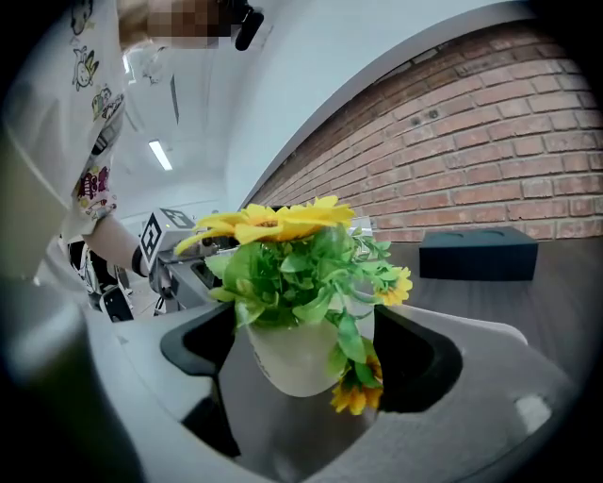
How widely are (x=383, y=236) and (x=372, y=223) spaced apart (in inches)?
3.08

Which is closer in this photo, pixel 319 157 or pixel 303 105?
pixel 303 105

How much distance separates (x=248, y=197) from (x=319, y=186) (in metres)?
1.400

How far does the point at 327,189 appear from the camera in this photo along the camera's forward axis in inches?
31.15

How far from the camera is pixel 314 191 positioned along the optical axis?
0.892m

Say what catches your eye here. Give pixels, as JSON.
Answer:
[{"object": "pot", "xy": [287, 354]}]

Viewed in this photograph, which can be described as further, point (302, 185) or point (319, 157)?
point (302, 185)

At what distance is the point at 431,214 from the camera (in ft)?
1.295

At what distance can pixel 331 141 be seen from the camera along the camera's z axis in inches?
26.53

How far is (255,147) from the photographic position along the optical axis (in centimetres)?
122.7

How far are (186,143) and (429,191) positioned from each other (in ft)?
12.485

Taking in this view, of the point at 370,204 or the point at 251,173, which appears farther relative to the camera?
the point at 251,173

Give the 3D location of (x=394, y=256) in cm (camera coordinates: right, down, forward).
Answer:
(29.1, 5.9, 40.6)

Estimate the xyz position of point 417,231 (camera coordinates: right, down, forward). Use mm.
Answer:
(427, -22, 446)

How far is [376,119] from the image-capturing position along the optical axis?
45.0cm

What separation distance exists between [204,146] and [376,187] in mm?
3628

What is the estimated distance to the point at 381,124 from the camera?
0.443 meters

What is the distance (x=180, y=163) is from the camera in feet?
8.598
